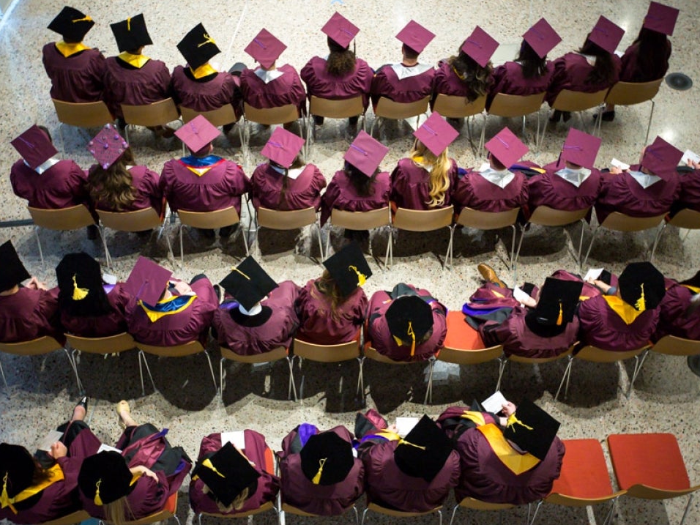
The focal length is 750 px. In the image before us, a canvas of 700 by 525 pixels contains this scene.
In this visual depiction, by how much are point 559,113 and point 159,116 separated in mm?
3573

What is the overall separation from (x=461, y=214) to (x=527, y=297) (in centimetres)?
77

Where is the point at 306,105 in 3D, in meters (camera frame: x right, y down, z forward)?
(-0.38, -1.38, 6.63)

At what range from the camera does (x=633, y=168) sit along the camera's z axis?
5708mm

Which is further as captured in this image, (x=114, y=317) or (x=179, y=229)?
(x=179, y=229)

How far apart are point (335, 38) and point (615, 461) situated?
12.5ft

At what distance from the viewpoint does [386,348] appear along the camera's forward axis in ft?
15.5

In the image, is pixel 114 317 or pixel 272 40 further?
pixel 272 40

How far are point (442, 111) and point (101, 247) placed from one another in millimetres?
3001

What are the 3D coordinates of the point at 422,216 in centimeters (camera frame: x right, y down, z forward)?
(52, -33, 533)

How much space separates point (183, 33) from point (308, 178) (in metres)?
3.12

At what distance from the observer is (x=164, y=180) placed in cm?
552

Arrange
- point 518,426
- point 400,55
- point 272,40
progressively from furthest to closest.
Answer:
1. point 400,55
2. point 272,40
3. point 518,426

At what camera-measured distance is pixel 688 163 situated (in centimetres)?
582

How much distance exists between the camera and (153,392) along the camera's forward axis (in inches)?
205

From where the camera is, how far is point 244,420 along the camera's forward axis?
5.08 meters

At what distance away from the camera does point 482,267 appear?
224 inches

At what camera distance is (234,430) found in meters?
5.03

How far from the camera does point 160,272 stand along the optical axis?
4610 millimetres

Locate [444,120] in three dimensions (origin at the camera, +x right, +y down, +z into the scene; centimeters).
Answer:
(65, -98, 517)

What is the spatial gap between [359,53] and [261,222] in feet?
9.06

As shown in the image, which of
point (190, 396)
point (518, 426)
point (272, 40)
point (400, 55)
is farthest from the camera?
point (400, 55)
